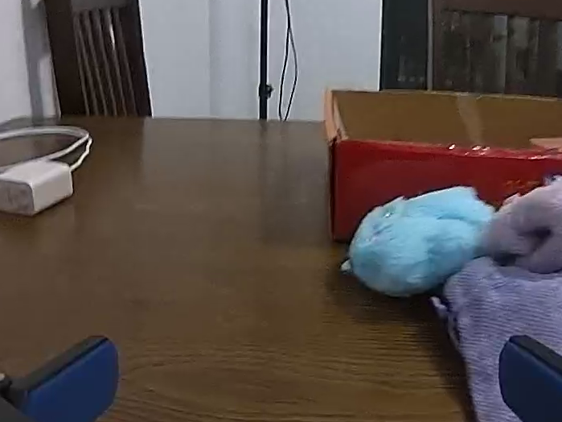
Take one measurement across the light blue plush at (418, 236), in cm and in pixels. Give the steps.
Real size ≈ 8.4 cm
Edges: (361, 283), (475, 191)
Size in pixels = √((475 - 361)² + (283 - 191)²) = 146 px
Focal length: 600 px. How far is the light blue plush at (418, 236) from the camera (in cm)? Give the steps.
Distance = focal length × real size / size in pixels = 600 × 8.4 / 146 = 34.5 cm
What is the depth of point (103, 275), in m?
0.35
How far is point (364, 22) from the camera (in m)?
2.01
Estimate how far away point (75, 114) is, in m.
0.89
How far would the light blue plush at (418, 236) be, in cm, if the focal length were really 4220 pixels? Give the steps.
Distance = focal length × real size / size in pixels = 4220 × 8.4 / 146 = 242.8 cm
